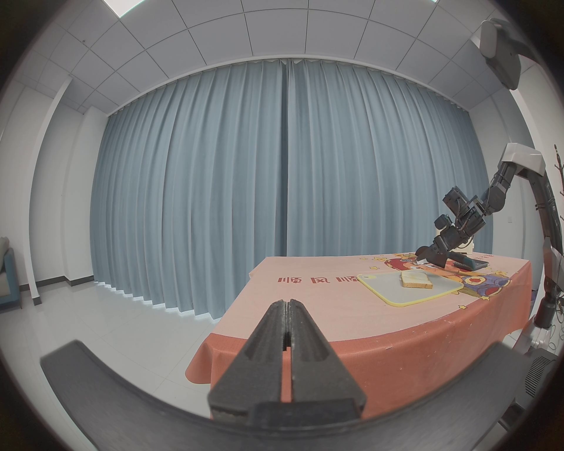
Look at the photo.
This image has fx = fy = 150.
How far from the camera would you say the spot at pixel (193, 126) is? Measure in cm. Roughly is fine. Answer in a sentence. The spot at pixel (193, 126) appears at a camera distance of 123 cm.
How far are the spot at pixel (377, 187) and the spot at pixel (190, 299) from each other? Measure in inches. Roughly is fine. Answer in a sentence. Going straight from the spot at pixel (377, 187) to the spot at pixel (190, 299) covers 79 in.
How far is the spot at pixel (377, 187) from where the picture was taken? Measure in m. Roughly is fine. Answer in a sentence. The range from the camera to the spot at pixel (377, 187) is 1.16 m.
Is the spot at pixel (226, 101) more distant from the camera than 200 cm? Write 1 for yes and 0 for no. 0
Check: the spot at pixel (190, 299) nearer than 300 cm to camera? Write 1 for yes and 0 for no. 1
